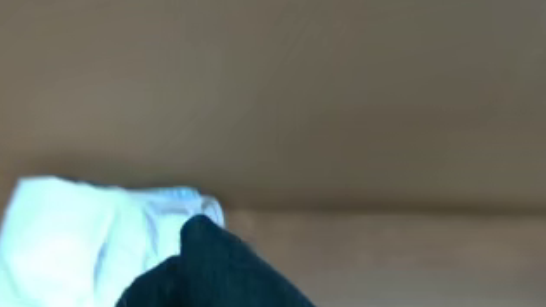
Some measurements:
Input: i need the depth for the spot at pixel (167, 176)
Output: 71.8 centimetres
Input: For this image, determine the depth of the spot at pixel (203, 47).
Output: 55.2 centimetres
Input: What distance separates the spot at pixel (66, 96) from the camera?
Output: 60.9 centimetres
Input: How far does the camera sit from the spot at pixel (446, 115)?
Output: 61.3 centimetres
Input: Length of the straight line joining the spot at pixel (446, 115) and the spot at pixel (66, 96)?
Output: 41.0 centimetres
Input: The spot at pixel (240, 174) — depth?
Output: 71.0 centimetres
